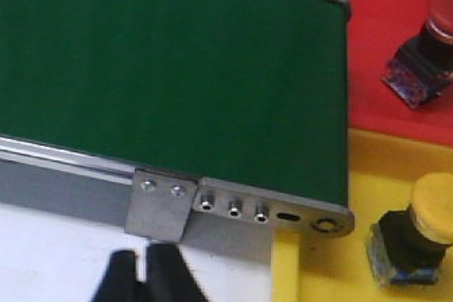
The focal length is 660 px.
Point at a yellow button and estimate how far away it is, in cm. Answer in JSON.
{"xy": [449, 210], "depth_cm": 33.0}
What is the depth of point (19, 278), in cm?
36.7
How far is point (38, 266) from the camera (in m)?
0.373
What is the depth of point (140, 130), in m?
0.348
